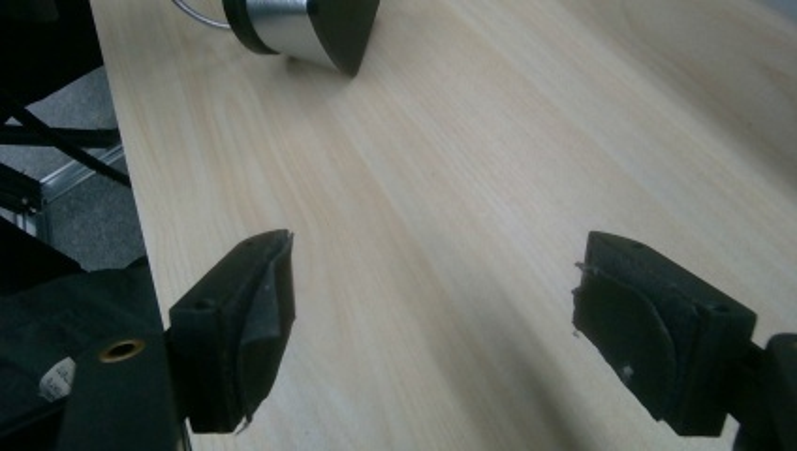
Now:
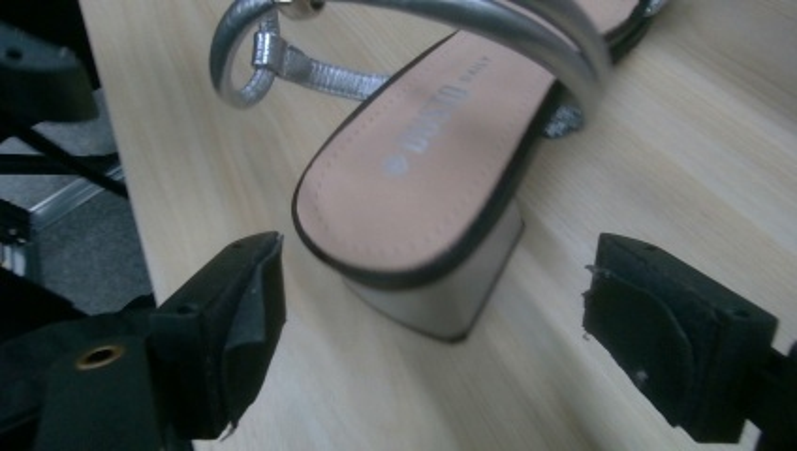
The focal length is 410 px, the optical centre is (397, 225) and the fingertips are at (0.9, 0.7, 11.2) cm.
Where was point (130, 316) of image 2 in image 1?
[132, 272]
